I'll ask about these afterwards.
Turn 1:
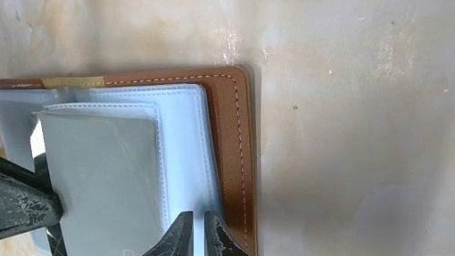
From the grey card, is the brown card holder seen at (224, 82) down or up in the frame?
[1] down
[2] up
[2]
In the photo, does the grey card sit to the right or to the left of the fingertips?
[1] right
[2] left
[2]
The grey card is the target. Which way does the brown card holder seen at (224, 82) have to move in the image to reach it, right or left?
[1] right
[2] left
[2]
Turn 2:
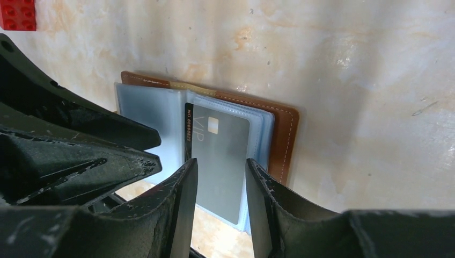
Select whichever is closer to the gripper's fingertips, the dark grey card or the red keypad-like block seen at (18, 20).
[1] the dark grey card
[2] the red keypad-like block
[1]
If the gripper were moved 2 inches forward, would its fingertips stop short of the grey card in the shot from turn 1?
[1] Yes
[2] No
[2]
